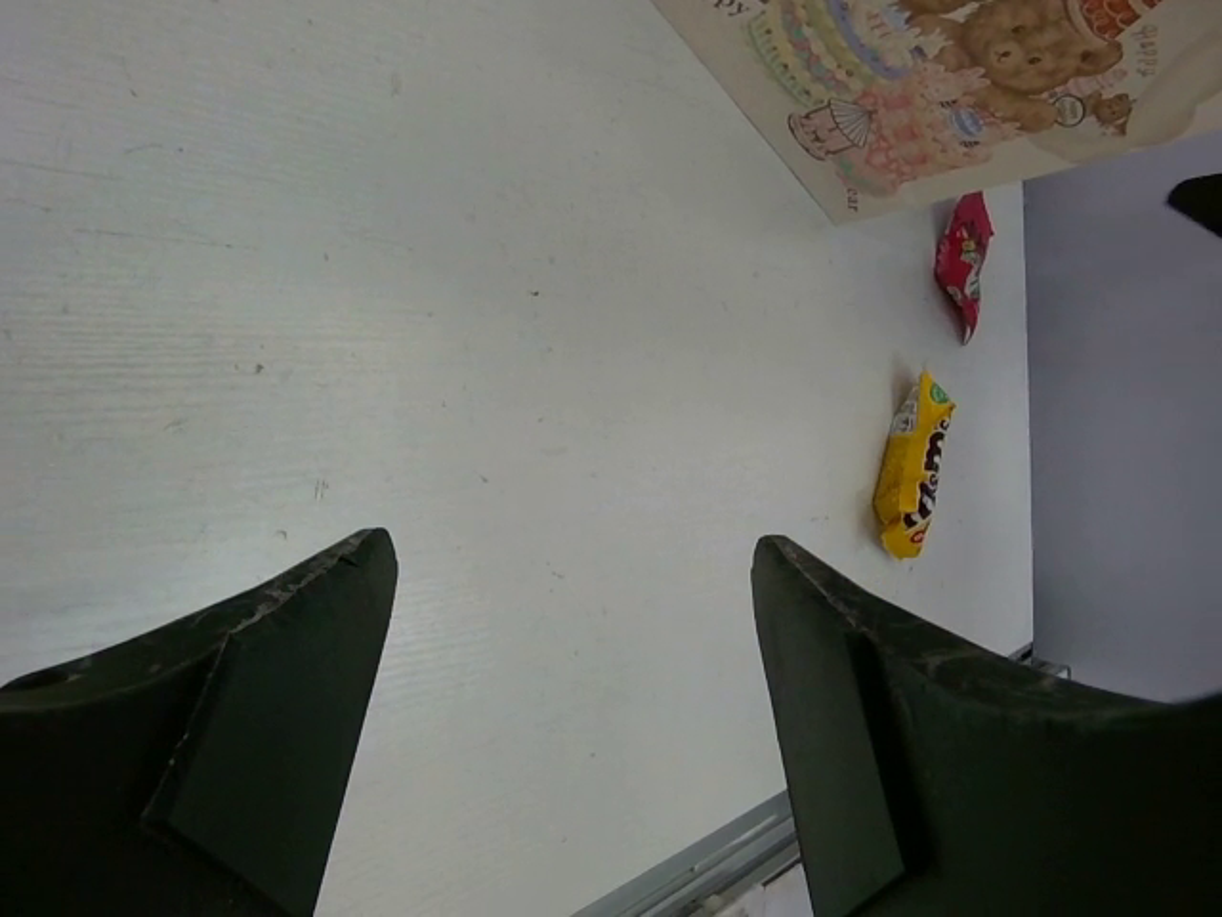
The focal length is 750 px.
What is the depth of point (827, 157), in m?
0.421
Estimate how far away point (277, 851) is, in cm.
9.9
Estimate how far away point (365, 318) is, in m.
0.269
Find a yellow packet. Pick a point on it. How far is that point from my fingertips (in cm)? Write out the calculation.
Where the fingertips would meet: pixel (569, 550), depth: about 14.9 cm
Yellow packet: pixel (905, 495), depth: about 47.8 cm
Forward = object depth - fingertip depth = 47.8 - 14.9 = 32.9 cm
Right of the fingertips: about 20.3 cm
Down from the fingertips: about 0.2 cm
Straight-line distance = sqrt(forward^2 + right^2 + down^2) = sqrt(32.9^2 + 20.3^2 + 0.2^2) = 38.7 cm
